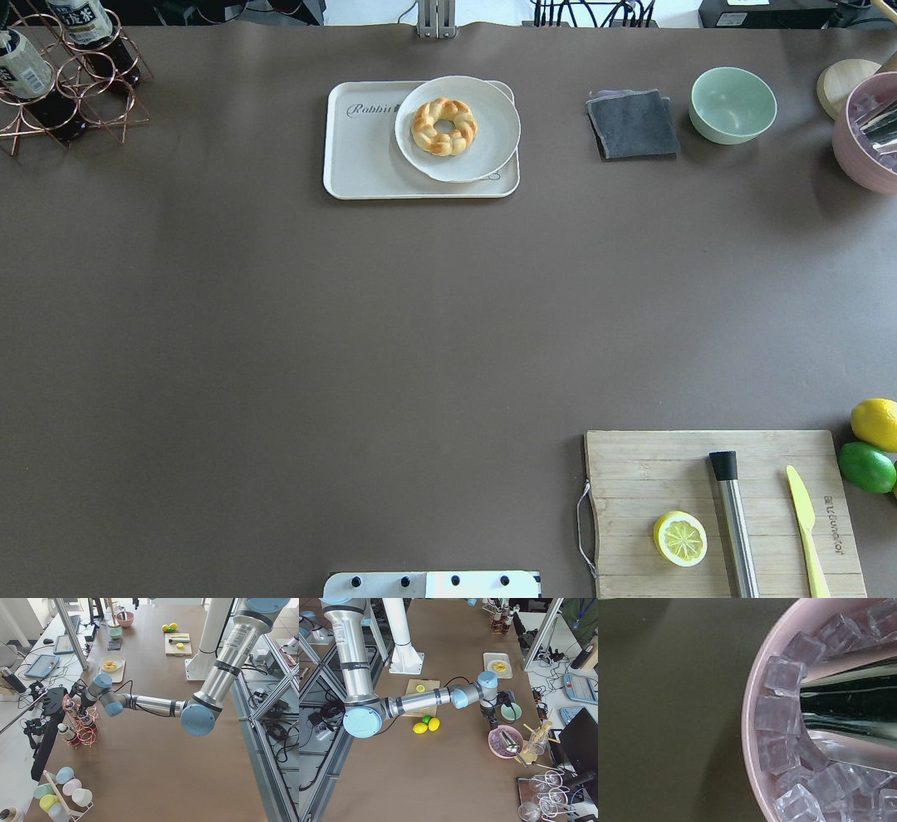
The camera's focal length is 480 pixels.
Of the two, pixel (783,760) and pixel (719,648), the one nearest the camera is pixel (783,760).
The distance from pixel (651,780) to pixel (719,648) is 10.9 cm.
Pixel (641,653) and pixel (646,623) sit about 2.3 cm from each other.
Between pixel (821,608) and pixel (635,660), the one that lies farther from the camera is pixel (635,660).
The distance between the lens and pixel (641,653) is 36.0 cm.
